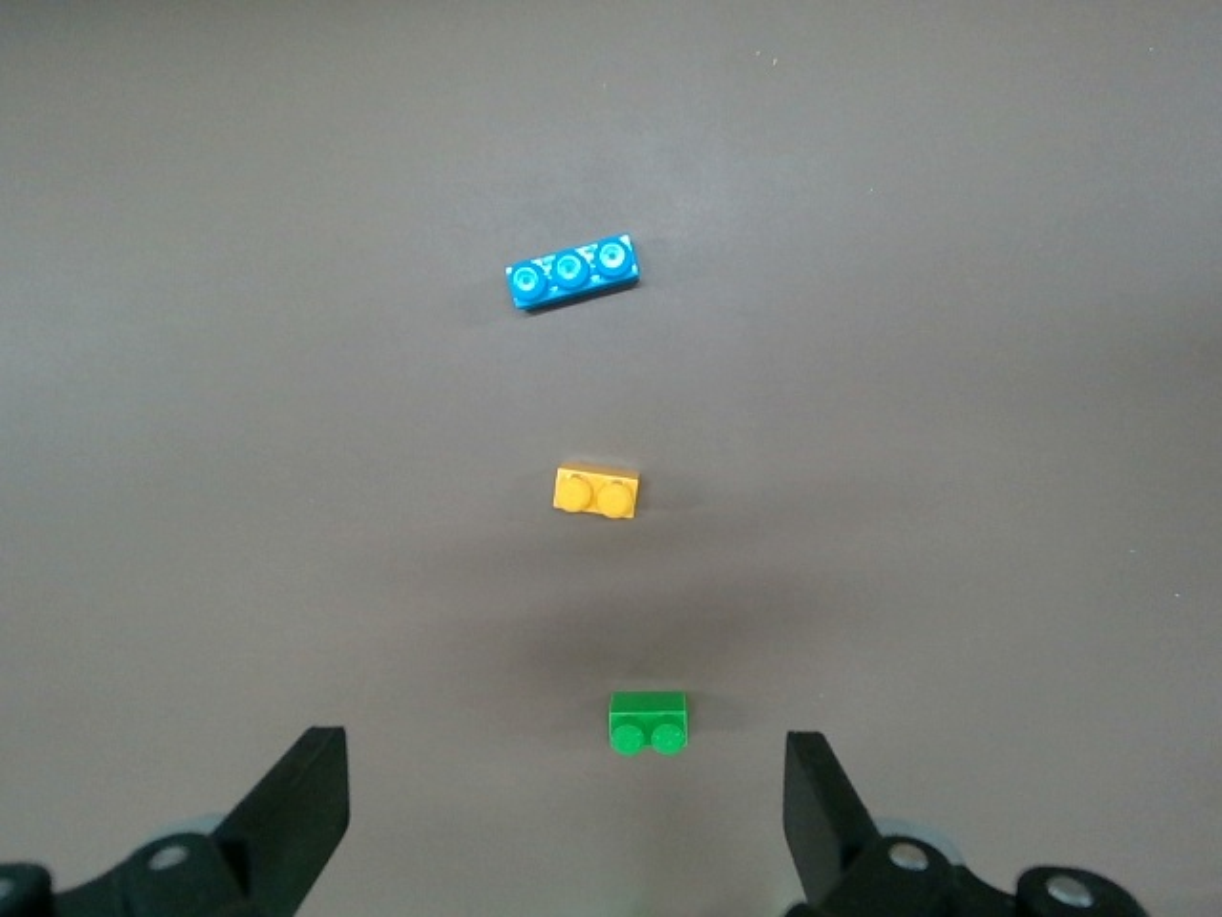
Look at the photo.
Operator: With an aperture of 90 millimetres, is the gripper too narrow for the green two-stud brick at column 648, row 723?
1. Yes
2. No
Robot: 2.
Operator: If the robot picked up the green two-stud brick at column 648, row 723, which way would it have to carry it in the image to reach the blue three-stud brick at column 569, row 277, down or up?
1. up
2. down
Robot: 1.
